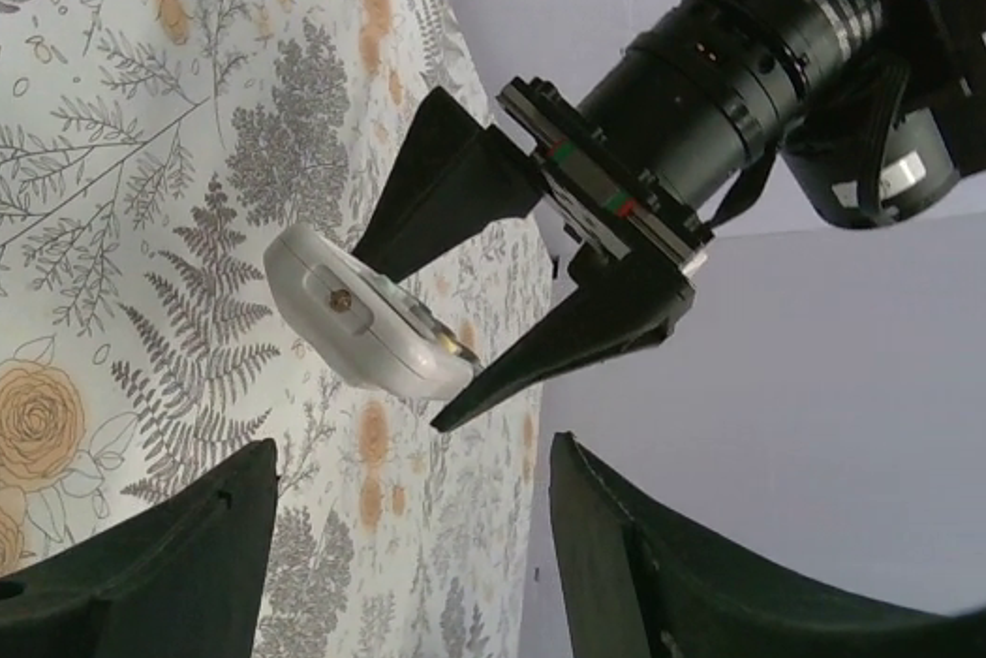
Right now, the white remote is 3 centimeters from the gripper tips.
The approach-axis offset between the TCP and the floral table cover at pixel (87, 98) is 15 centimeters.
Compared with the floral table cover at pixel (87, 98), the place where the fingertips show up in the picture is lower.
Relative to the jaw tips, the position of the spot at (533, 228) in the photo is higher.
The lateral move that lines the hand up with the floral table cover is 12 centimeters left.
